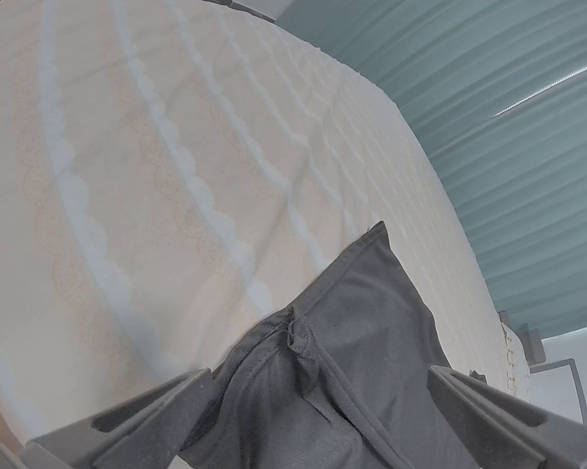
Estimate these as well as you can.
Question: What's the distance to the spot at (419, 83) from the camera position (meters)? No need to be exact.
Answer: 1.23 m.

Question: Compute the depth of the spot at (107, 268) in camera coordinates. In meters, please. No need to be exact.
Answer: 0.11 m.

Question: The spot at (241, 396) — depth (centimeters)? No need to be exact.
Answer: 12 cm.

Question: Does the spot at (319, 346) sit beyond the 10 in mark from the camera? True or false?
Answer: False.

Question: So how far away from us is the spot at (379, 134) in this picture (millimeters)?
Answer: 554 mm.

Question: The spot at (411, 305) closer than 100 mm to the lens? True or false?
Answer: False.

